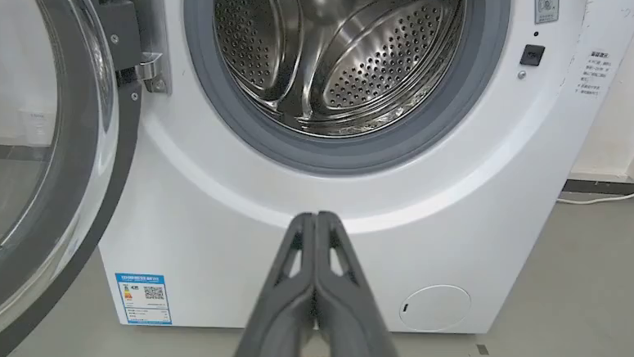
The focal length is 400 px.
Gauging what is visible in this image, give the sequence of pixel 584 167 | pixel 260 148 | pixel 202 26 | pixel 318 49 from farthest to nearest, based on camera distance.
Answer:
pixel 584 167, pixel 318 49, pixel 260 148, pixel 202 26

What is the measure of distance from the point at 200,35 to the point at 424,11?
498 mm

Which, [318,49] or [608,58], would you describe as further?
[318,49]

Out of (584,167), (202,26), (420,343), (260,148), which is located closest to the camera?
(202,26)

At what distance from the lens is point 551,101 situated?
445mm

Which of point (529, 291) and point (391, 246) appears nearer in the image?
point (391, 246)

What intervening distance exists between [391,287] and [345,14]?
50.3 cm

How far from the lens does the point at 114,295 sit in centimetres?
57.6

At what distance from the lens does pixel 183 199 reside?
1.622 feet

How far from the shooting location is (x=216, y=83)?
1.460 ft

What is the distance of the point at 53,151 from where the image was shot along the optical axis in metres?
0.315

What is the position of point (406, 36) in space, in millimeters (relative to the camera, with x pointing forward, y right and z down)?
(781, 172, -273)

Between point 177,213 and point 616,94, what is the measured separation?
110.6 centimetres

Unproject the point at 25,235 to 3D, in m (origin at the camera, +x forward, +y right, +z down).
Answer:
(0.310, -0.228, 0.045)

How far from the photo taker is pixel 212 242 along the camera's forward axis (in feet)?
1.736

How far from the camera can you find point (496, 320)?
2.364ft

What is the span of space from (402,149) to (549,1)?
0.216 meters

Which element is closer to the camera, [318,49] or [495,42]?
[495,42]

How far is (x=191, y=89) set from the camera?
448 millimetres

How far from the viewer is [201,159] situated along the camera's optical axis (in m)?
0.489

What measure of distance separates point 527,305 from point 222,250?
603 millimetres

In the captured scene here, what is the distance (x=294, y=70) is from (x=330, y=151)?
0.363 meters

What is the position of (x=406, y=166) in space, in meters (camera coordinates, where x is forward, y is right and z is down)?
(0.502, 0.112, -0.014)
